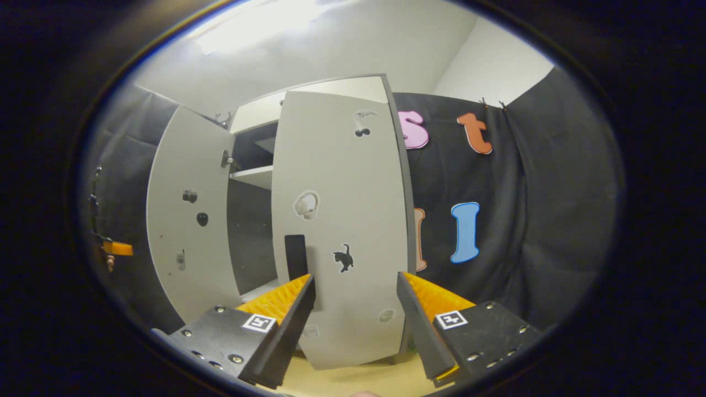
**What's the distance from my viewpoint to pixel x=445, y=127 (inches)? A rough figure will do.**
About 28 inches.

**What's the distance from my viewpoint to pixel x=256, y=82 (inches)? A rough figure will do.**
About 53 inches.

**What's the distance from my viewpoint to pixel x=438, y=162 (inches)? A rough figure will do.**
About 28 inches.

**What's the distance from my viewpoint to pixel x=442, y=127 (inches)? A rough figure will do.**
About 28 inches.

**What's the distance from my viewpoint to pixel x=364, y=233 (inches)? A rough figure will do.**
About 12 inches.

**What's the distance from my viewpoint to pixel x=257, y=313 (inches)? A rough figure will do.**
About 3 inches.

